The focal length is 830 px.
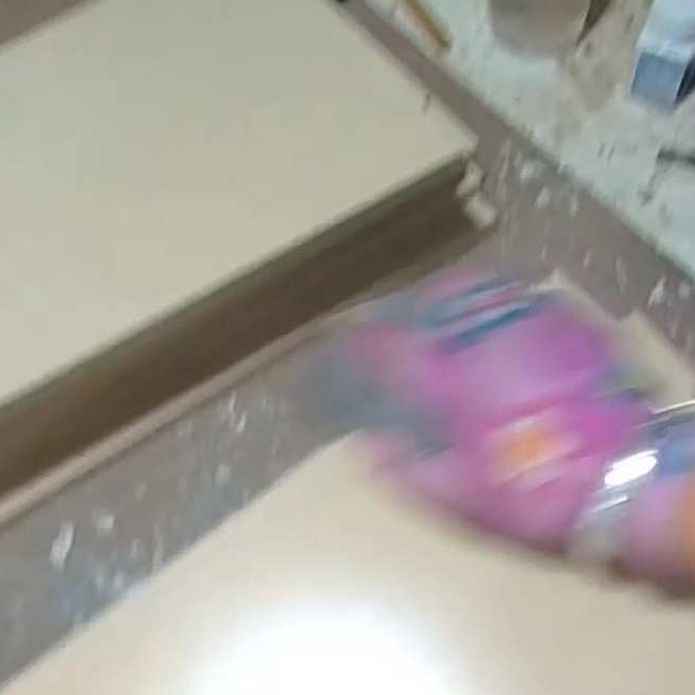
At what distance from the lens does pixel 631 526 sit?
0.287 metres

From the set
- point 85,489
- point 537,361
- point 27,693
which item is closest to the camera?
point 537,361

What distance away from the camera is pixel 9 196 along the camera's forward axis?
49.8cm

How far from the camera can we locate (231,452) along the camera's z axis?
475 millimetres

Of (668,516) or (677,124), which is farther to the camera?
(677,124)

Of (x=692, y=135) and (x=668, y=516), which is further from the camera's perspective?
(x=692, y=135)

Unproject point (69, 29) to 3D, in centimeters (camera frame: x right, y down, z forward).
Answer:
(-16.5, -19.0, 50.5)

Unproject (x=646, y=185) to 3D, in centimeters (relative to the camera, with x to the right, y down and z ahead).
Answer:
(20.2, -10.9, 55.7)

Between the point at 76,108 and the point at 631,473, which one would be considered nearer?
the point at 631,473

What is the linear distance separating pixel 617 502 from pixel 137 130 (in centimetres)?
37.7

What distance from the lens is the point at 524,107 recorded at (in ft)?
1.986

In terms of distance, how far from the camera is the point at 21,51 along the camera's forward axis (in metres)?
0.498

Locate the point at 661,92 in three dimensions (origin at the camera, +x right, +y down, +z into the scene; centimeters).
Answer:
(21.9, -17.8, 57.6)

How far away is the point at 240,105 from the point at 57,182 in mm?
125

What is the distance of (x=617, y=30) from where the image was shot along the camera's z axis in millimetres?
639

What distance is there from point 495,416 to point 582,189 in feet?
0.922

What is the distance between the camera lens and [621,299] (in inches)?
19.72

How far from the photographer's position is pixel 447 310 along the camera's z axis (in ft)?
1.144

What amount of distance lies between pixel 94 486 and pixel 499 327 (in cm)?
26.3

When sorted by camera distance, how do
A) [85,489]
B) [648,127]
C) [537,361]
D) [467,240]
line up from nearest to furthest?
1. [537,361]
2. [85,489]
3. [467,240]
4. [648,127]

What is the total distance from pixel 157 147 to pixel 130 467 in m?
0.201

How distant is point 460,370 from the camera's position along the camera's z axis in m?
0.325

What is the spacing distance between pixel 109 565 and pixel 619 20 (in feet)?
1.763
